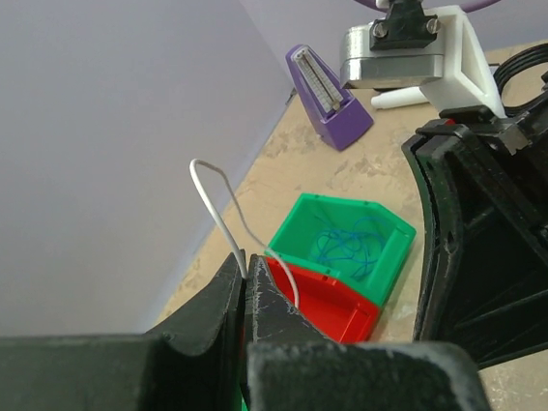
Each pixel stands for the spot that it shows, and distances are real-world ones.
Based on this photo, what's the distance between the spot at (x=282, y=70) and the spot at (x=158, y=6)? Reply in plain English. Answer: Around 37.5 cm, point to point.
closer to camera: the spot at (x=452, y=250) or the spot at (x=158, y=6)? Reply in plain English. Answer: It's the spot at (x=452, y=250).
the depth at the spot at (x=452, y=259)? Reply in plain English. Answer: Roughly 16.3 cm from the viewpoint.
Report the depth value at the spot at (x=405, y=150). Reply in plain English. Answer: About 19.0 cm.
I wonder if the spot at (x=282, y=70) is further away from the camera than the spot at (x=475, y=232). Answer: yes
